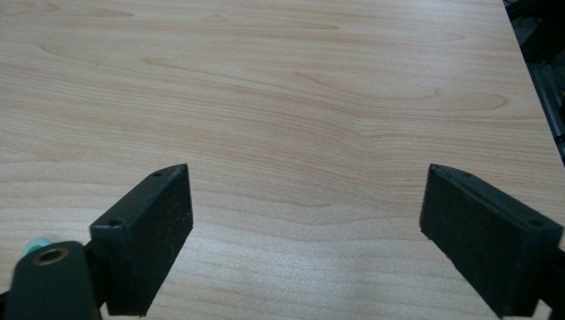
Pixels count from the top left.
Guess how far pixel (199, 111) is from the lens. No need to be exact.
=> About 192 mm.
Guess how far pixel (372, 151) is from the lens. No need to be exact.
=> About 174 mm.
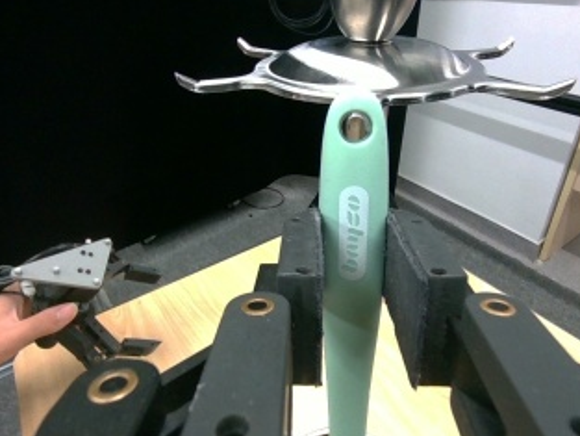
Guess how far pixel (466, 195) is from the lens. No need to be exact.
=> About 1661 mm.
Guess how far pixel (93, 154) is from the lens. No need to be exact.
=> About 1331 mm.
